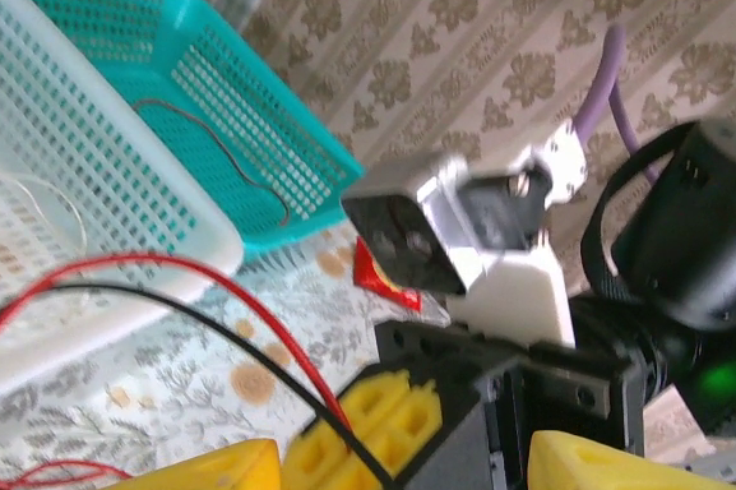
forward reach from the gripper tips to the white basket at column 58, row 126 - 31.2 cm
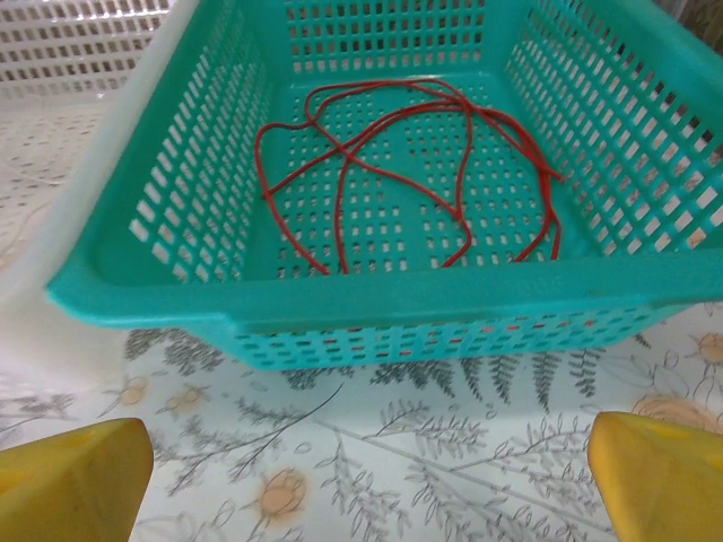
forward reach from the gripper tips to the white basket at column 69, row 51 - 33.7 cm
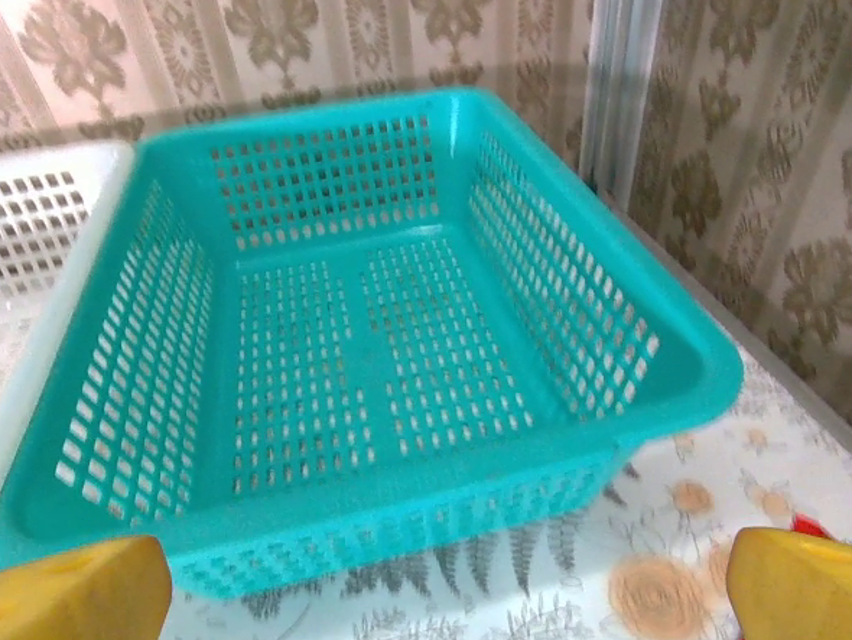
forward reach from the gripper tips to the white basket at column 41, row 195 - 33.0 cm
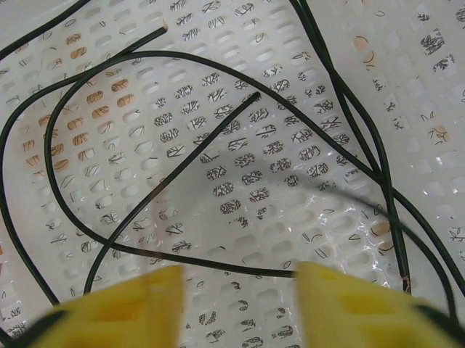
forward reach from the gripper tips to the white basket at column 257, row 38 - 9.5 cm
